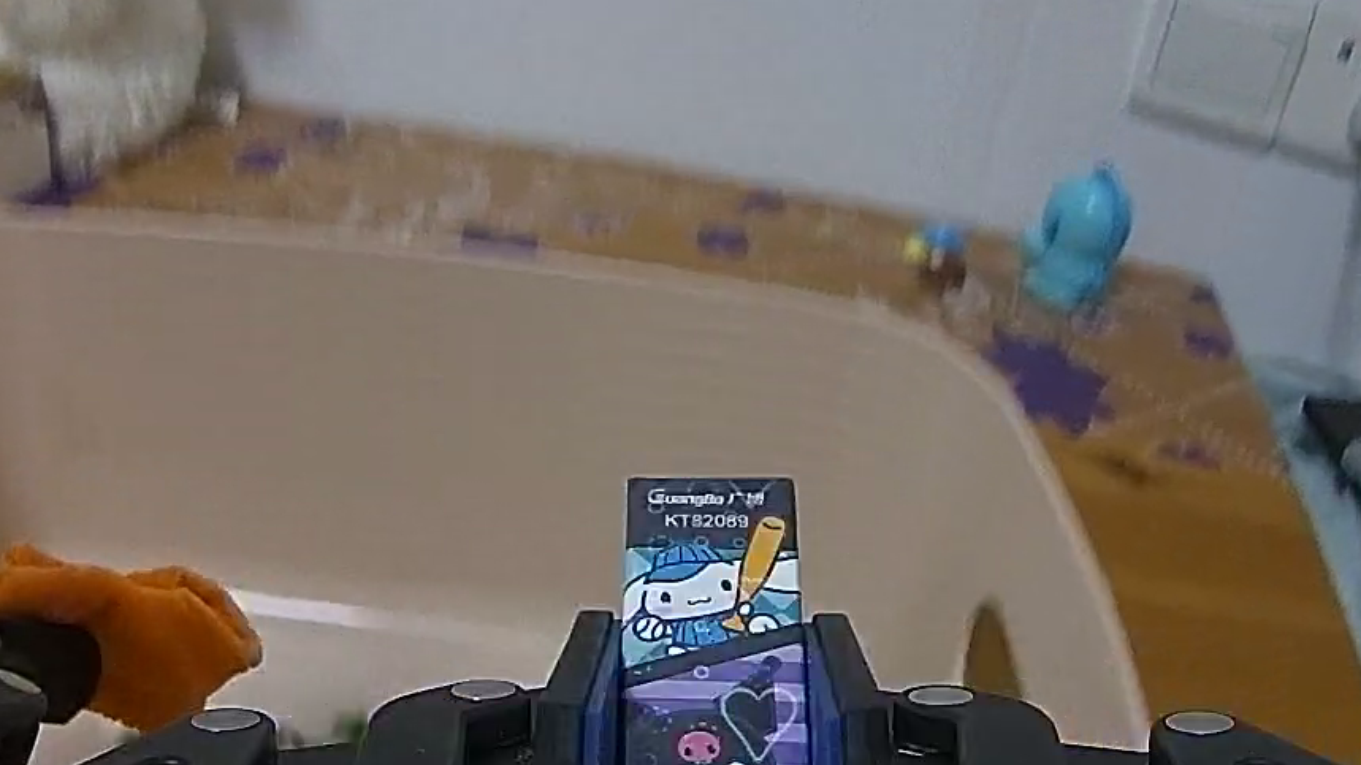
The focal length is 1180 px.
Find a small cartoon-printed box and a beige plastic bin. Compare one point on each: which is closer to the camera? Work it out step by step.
Small cartoon-printed box: pixel (709, 607), depth ≈ 13.5 cm
Beige plastic bin: pixel (392, 444), depth ≈ 29.8 cm
Compare the depths: 13.5 < 29.8
Closer: small cartoon-printed box
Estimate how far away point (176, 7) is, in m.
0.573
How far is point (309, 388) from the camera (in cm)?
29.0
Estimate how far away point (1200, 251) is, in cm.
62.8
